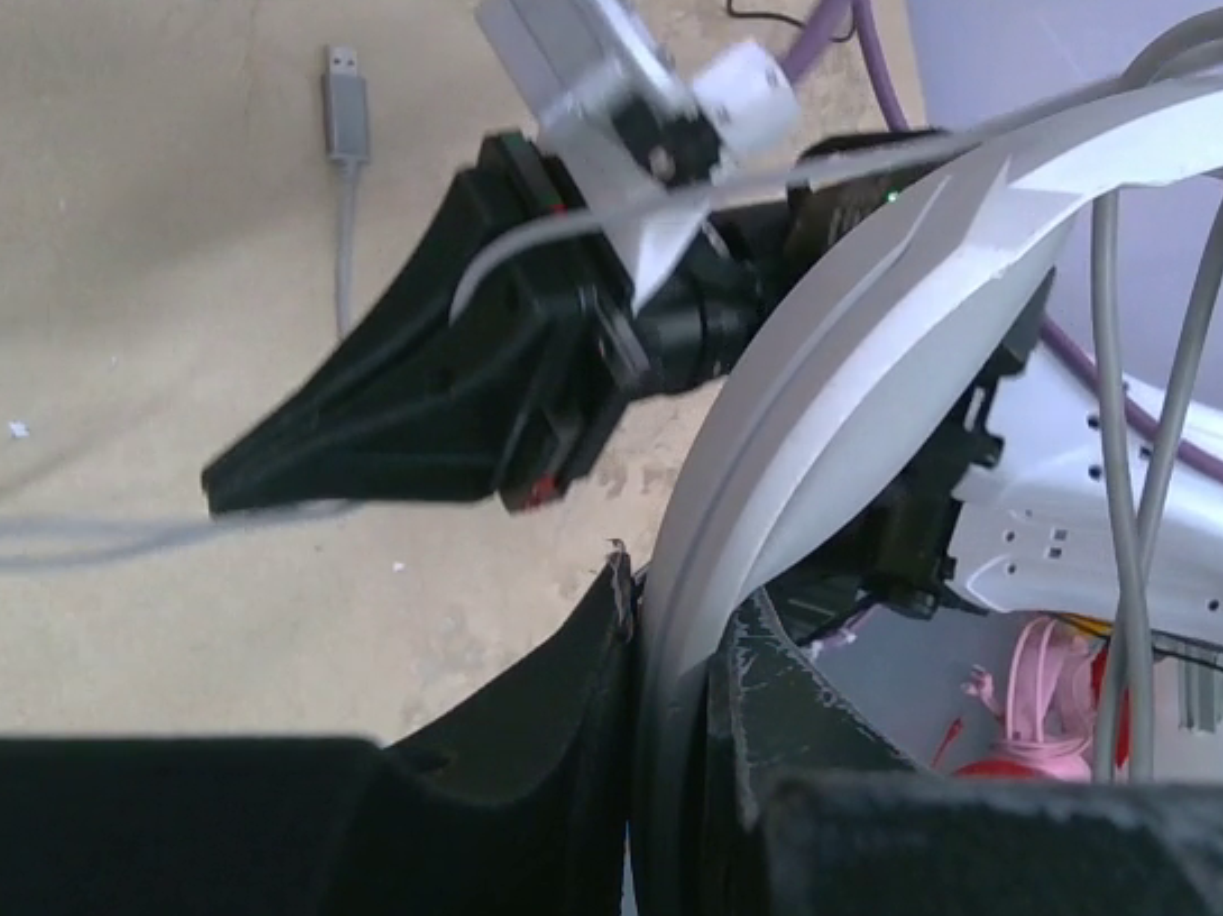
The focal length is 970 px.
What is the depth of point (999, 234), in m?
0.10
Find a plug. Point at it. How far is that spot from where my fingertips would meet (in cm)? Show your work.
Where the fingertips would meet: pixel (693, 574), depth ≈ 14.8 cm
Plug: pixel (342, 86), depth ≈ 41.2 cm
Forward = object depth − fingertip depth = 41.2 − 14.8 = 26.4 cm
Right of the fingertips ≈ -16.5 cm
Down from the fingertips ≈ -16.4 cm
Straight-line distance = √(forward² + right² + down²) = √(26.4² + (-16.5)² + (-16.4)²) = 35.2 cm
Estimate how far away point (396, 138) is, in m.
0.43
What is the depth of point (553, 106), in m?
0.20
